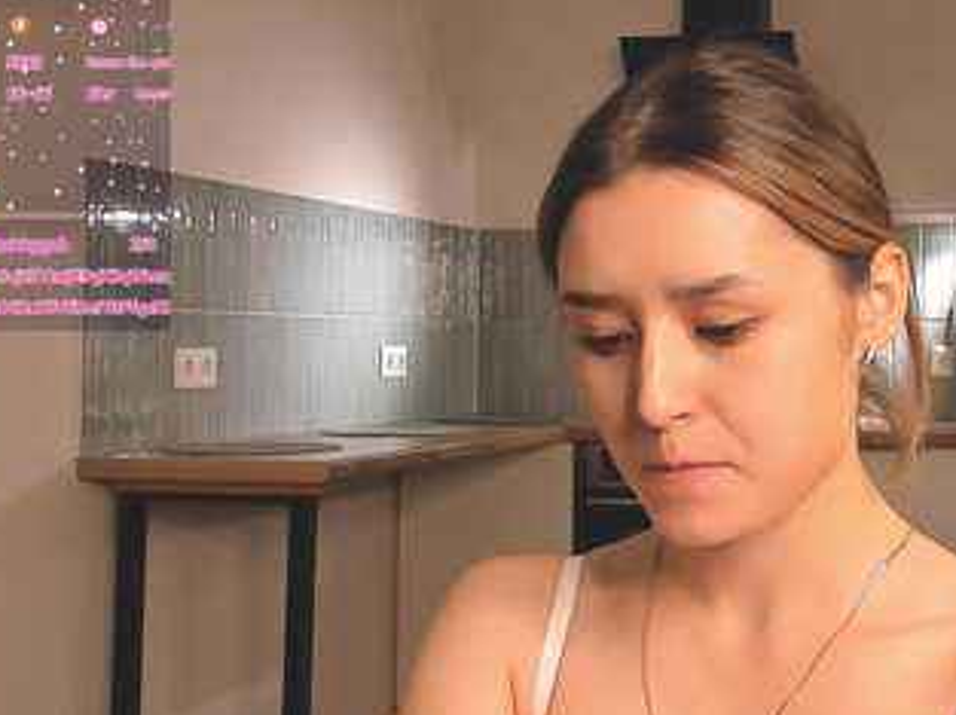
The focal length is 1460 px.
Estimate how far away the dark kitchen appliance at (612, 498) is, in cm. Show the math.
Edges: (595, 440), (595, 547)
Physical span ≈ 31.6 cm
Apparent span = 547 - 440 = 107 px
Depth = focal length * physical span / apparent span = 1460 * 31.6 / 107 = 431.2 cm
